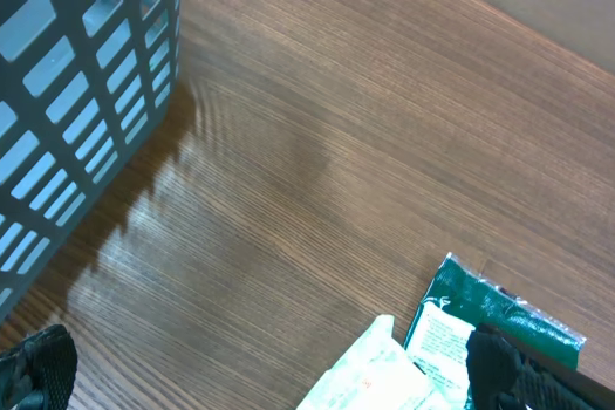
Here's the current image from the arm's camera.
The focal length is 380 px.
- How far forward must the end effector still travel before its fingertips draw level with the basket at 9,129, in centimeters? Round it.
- 9 centimeters.
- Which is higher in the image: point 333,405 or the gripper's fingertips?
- The gripper's fingertips.
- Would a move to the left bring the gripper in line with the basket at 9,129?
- Yes.
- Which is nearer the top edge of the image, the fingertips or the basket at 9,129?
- The basket at 9,129.
